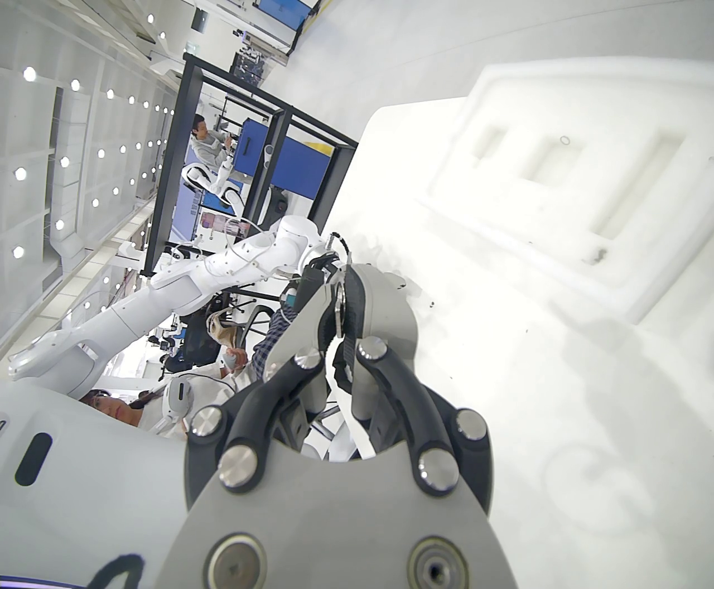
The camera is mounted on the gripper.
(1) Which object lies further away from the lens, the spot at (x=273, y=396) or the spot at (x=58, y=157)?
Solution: the spot at (x=58, y=157)
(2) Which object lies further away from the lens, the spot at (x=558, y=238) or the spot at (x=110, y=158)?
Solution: the spot at (x=110, y=158)
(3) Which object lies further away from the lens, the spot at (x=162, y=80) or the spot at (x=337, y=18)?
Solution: the spot at (x=162, y=80)
